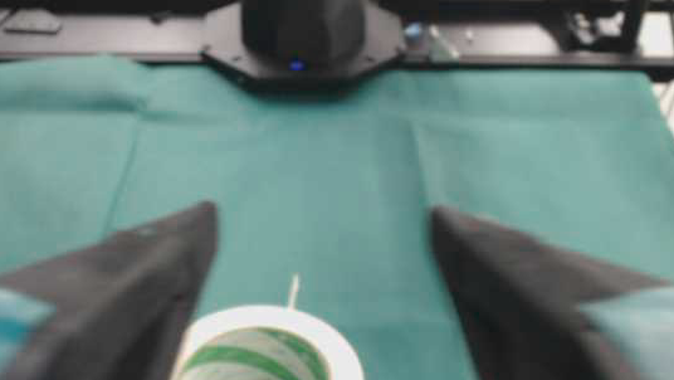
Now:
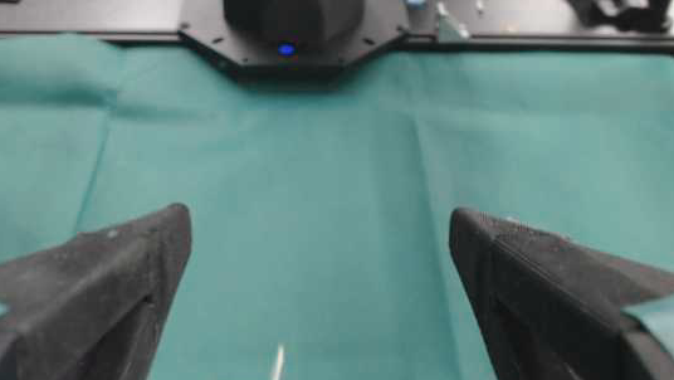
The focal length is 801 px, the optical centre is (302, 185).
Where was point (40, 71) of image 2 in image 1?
[79, 84]
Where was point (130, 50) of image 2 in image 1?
[158, 69]
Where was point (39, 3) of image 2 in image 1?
[75, 34]
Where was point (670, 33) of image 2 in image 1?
[639, 56]
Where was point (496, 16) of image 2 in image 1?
[484, 44]
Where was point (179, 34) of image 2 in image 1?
[201, 55]
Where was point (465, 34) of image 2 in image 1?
[456, 54]
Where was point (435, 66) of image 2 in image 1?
[429, 81]
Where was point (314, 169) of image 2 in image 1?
[322, 161]
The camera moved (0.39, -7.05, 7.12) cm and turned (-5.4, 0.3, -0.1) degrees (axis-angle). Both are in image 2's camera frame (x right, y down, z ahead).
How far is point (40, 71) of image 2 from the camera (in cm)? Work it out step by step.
In image 1: (79, 84)
Lens distortion: small
Corrected for the turn = (79, 84) rotated by (5.4, -0.3, 0.1) degrees = (71, 6)
Disparity in y = 6 - 71 = -65 px
Pixels from centre = 6 - 185 = -179 px
Depth = (focal length * move down - pixels from centre * move ahead) / disparity = (801 * (-7.05) - (-179) * 7.12) / (-65) = (-5647.05 - (-1274.48)) / (-65) = -4372.57 / (-65) = 67.3 cm
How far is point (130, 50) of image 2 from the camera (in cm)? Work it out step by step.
In image 1: (158, 69)
Lens distortion: small
Corrected for the turn = (158, 69) rotated by (5.4, -0.3, 0.1) degrees = (151, -10)
Disparity in y = -10 - 50 = -60 px
Pixels from centre = -10 - 185 = -195 px
Depth = (focal length * move down - pixels from centre * move ahead) / disparity = (801 * (-7.05) - (-195) * 7.12) / (-60) = (-5647.05 - (-1388.4)) / (-60) = -4258.65 / (-60) = 71.0 cm
